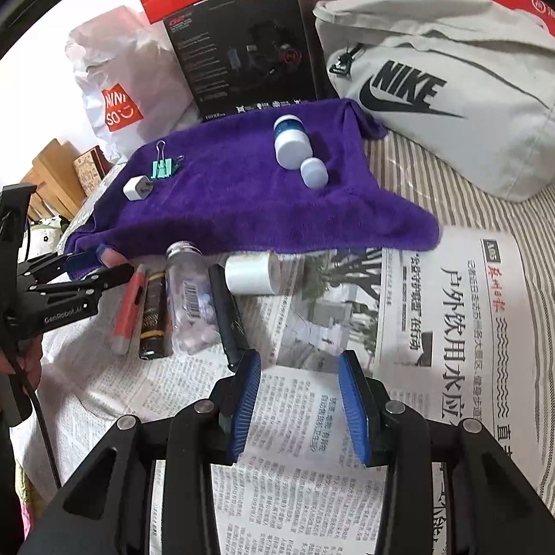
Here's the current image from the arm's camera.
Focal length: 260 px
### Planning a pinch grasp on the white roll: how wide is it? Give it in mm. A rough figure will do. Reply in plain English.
It measures about 38 mm.

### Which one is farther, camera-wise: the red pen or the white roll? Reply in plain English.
My answer is the red pen.

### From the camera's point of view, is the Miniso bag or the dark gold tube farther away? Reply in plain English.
The Miniso bag is further.

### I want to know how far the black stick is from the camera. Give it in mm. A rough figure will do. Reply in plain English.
Depth: 162 mm.

